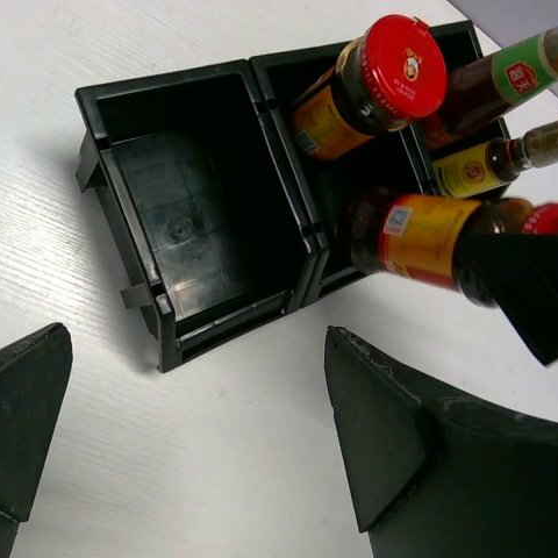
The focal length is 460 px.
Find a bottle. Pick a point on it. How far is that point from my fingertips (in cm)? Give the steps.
Where the fingertips would meet: pixel (195, 334), depth ~ 14.9 cm
Bottle: pixel (385, 84), depth ~ 26.9 cm
Ahead = object depth - fingertip depth = 26.9 - 14.9 = 12.0 cm
Right of the fingertips ~ 10.8 cm
Down from the fingertips ~ -13.5 cm
Straight-line distance = sqrt(ahead**2 + right**2 + down**2) = sqrt(12.0**2 + 10.8**2 + (-13.5)**2) = 21.0 cm
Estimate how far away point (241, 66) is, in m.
0.302
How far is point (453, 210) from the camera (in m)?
0.275
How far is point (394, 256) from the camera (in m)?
0.307
